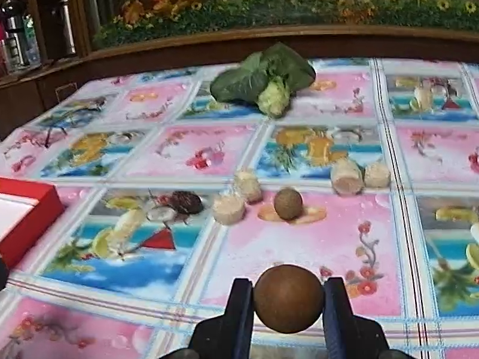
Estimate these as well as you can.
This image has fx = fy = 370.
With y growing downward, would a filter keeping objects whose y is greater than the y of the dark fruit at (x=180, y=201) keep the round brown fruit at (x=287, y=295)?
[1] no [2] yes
2
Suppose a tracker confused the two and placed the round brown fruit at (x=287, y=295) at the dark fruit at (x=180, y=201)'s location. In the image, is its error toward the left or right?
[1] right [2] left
2
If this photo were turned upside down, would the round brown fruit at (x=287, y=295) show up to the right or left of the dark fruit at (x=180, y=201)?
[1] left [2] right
1
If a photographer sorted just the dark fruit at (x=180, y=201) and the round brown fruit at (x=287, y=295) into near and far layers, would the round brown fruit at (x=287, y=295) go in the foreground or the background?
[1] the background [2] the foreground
2
